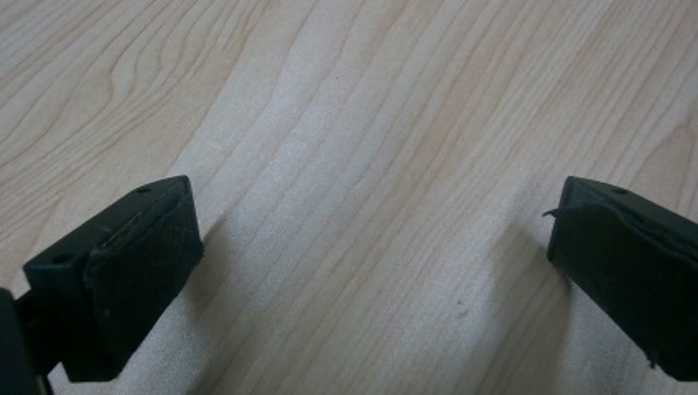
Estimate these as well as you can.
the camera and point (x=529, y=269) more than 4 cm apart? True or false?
true
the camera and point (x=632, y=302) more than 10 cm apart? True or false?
false
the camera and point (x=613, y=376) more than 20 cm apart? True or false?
false
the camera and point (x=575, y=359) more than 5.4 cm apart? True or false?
true
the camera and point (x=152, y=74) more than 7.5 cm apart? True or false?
true
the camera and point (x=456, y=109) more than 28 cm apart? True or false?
false
